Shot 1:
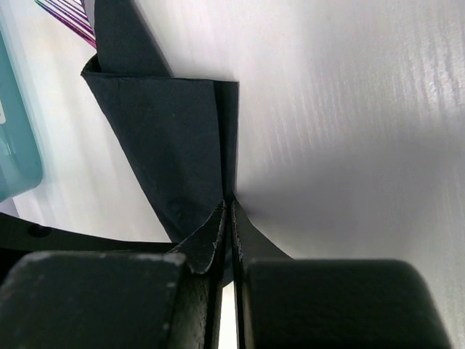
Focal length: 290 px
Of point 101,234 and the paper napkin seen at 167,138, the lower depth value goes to the paper napkin seen at 167,138.
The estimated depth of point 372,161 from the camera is 98 millimetres.
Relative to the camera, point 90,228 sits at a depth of 328 millimetres.
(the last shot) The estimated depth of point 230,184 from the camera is 145 millimetres.
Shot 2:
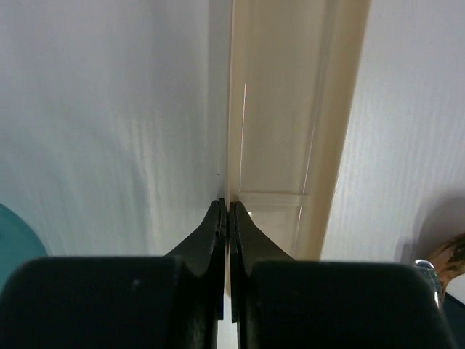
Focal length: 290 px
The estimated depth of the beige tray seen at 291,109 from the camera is 134 millimetres.
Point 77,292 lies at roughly 32 millimetres from the camera.
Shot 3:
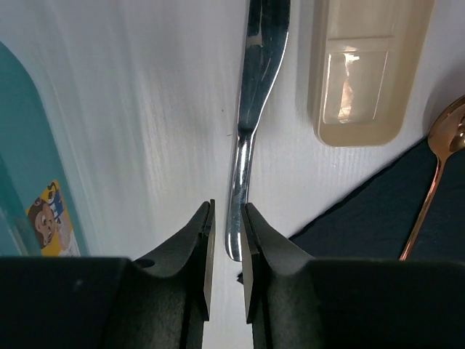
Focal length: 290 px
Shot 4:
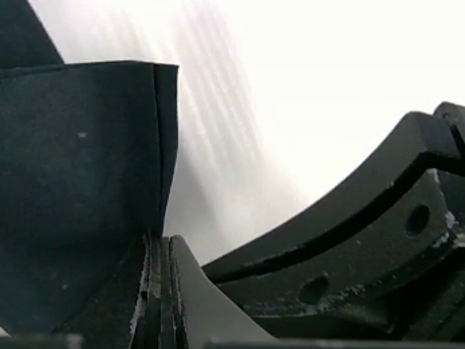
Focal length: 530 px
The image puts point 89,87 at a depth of 167 millimetres.
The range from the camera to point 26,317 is 170 millimetres.
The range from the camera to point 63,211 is 168 millimetres.
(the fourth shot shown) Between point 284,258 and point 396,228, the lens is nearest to point 396,228.
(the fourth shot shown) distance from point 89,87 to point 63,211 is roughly 41 millimetres
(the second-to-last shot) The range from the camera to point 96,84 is 169 millimetres.
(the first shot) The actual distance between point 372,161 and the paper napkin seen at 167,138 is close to 104 millimetres.
